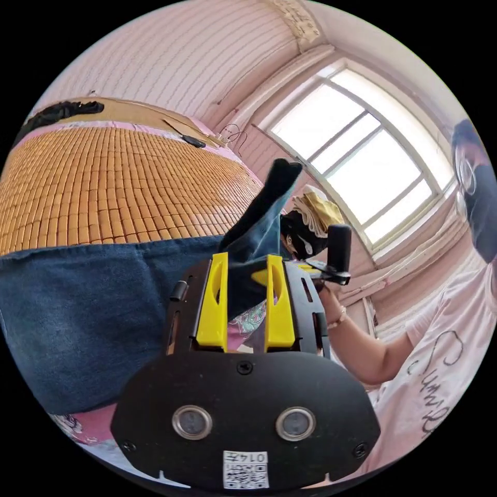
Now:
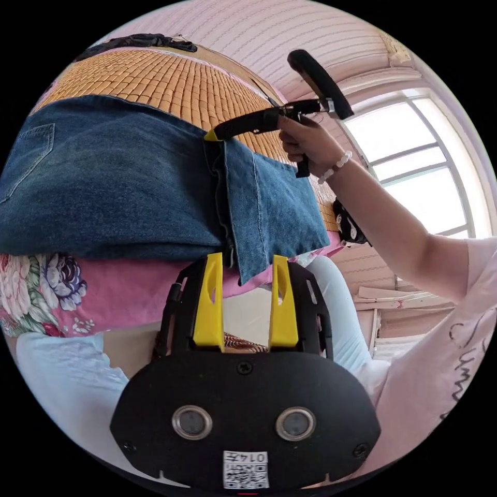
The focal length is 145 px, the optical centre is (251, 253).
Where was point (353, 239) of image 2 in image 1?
[311, 254]
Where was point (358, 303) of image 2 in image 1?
[344, 299]
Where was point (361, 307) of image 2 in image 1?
[349, 302]
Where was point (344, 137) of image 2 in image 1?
[273, 147]
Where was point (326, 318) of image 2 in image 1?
on the gripper
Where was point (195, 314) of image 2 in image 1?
on the gripper
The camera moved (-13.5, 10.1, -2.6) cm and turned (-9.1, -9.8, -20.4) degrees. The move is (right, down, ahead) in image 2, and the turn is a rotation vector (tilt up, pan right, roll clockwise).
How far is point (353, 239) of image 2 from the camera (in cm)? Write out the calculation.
Same point in image 1: (311, 254)
Lens distortion: too large to triangulate
Depth by eye: about 65.3 cm
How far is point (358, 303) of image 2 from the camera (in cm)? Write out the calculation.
Same point in image 1: (344, 299)
Lens distortion: too large to triangulate
Depth by eye: about 125.0 cm
